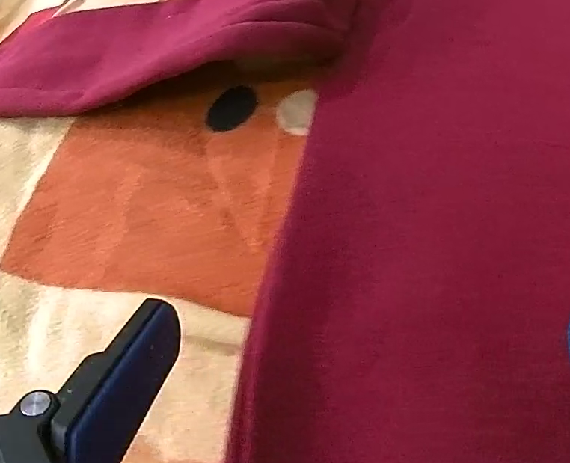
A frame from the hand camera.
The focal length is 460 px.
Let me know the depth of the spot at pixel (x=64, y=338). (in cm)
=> 16.6 cm.
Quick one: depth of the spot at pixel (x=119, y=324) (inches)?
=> 6.6 in.
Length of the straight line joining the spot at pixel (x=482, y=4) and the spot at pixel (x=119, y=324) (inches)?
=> 10.4 in.
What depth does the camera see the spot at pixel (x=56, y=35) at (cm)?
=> 26.6 cm.
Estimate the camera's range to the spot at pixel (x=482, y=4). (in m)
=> 0.237 m.
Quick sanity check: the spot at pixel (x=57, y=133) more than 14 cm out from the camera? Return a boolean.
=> True
